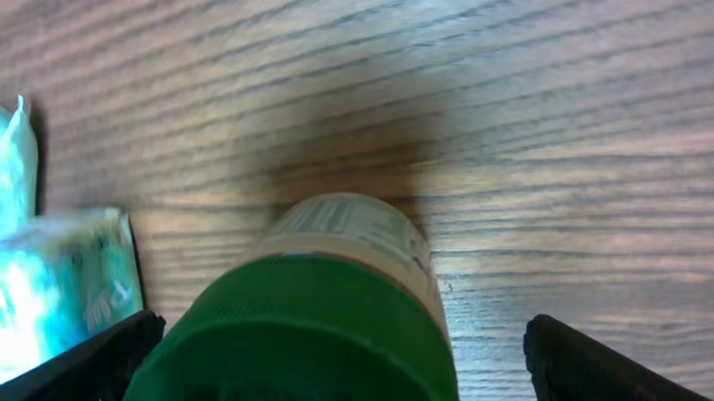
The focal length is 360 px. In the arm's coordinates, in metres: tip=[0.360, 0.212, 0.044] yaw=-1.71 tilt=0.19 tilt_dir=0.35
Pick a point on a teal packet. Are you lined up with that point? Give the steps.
Teal packet: pixel (70, 290)
Spot straight below the gripper: (365, 254)
Error right in the picture: about -0.095 m
Error up in the picture: about -0.002 m
Picture right, in the arm's axes = (cos(yaw), sin(yaw)) = (cos(-1.71), sin(-1.71)) = (-0.139, -0.990)
Picture up, in the arm's axes = (-sin(yaw), cos(yaw)) = (0.990, -0.139)
Move = error right * picture right + error up * picture up = -0.095 * (-0.139, -0.990) + (-0.002) * (0.990, -0.139) = (0.011, 0.094) m
Goal = tip + move = (0.360, 0.212) + (0.011, 0.094) = (0.371, 0.306) m
Distance to move = sqrt(0.011^2 + 0.094^2) = 0.095 m
Lined up (within 0.02 m)? 0.095 >= 0.02, so no
